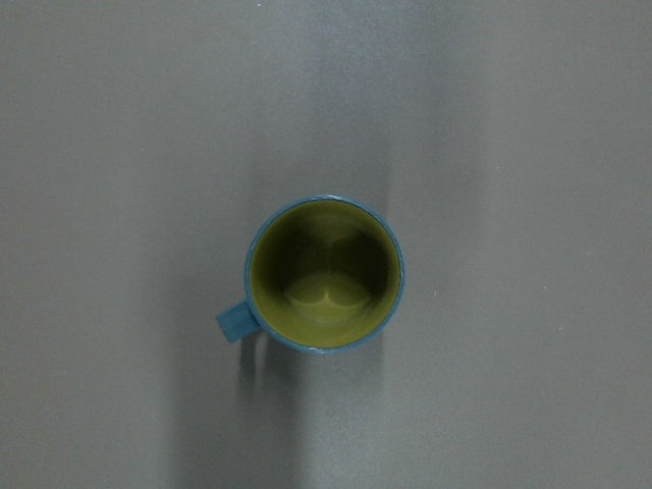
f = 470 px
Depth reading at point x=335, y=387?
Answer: 34.0 cm
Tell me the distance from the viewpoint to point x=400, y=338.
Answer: 34.0 cm
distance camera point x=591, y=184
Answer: 33.9 cm
